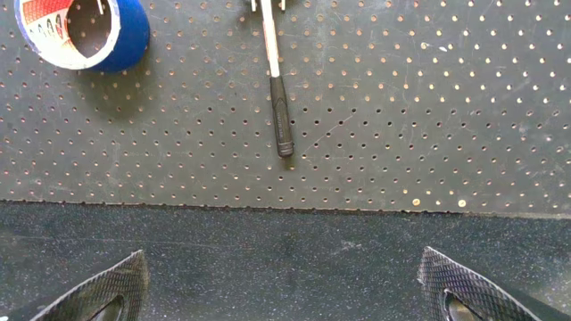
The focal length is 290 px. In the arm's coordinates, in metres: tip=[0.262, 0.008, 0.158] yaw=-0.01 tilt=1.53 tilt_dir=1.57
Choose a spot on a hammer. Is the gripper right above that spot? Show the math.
Hammer: pixel (276, 80)
Going straight down, the gripper lands: below the picture
Offset right in the picture ≈ -0.013 m
Offset up in the picture ≈ 0.228 m
Picture right, in the arm's axes = (cos(yaw), sin(yaw)) = (cos(-0.01), sin(-0.01)) = (1.000, -0.010)
Picture up, in the arm's axes = (-sin(yaw), cos(yaw)) = (0.010, 1.000)
Move = offset right × picture right + offset up × picture up = -0.013 × (1.000, -0.010) + 0.228 × (0.010, 1.000) = (-0.011, 0.228) m
Target = tip + move = (0.262, 0.008) + (-0.011, 0.228) = (0.251, 0.236) m
Length of the move = √((-0.011)² + 0.228²) = 0.228 m
Lined up (within 0.02 m)? 0.228 ≥ 0.02, so no
